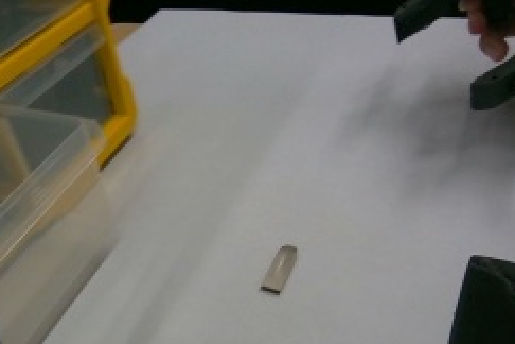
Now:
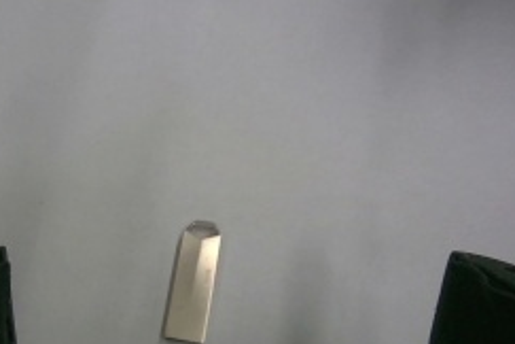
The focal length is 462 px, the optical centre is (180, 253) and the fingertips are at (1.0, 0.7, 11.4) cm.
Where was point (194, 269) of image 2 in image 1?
[282, 263]
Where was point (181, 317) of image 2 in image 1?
[272, 279]
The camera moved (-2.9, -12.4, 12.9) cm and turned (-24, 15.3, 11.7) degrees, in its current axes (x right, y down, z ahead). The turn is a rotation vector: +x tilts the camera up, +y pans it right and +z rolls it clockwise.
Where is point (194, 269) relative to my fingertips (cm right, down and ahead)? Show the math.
In image 1: (282, 263)
Lens distortion: small
With the camera's turn undone = (282, 263) rotated by (24, -15.3, -11.7) degrees = (138, 52)
Disparity in y = 52 - 269 = -217 px
Pixels from centre = 52 - 253 = -201 px
Depth = (focal length * move down - pixels from centre * move ahead) / disparity = (462 * (-12.4) - (-201) * 12.9) / (-217) = (-5728.8 - (-2592.9)) / (-217) = -3135.9 / (-217) = 14.5 cm
Right of the camera = (x - centre x) * depth / focal length = (194 - 180) * 14.5 / 462 = 0.4 cm
Down from the camera = (y - centre y) * depth / focal length = (269 - 253) * 14.5 / 462 = 0.5 cm
From the fingertips = (right, down, depth) - fingertips = (0.4, 0.5, 14.5) - (1.0, 0.7, 11.4) = (-0.6, -0.2, 3.1) cm
Between the fingers? no
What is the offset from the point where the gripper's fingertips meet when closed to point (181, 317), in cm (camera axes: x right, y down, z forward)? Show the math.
In image 1: (272, 279)
Lens distortion: small
With the camera's turn undone = (272, 279) rotated by (24, -15.3, -11.7) degrees = (131, 71)
Disparity in y = 71 - 317 = -246 px
Pixels from centre = 71 - 253 = -182 px
Depth = (focal length * move down - pixels from centre * move ahead) / disparity = (462 * (-12.4) - (-182) * 12.9) / (-246) = (-5728.8 - (-2347.8)) / (-246) = -3381 / (-246) = 13.7 cm
Right of the camera = (x - centre x) * depth / focal length = (181 - 180) * 13.7 / 462 = 0.0 cm
Down from the camera = (y - centre y) * depth / focal length = (317 - 253) * 13.7 / 462 = 1.9 cm
From the fingertips = (right, down, depth) - fingertips = (0.0, 1.9, 13.7) - (1.0, 0.7, 11.4) = (-1.0, 1.2, 2.3) cm
Between the fingers? no
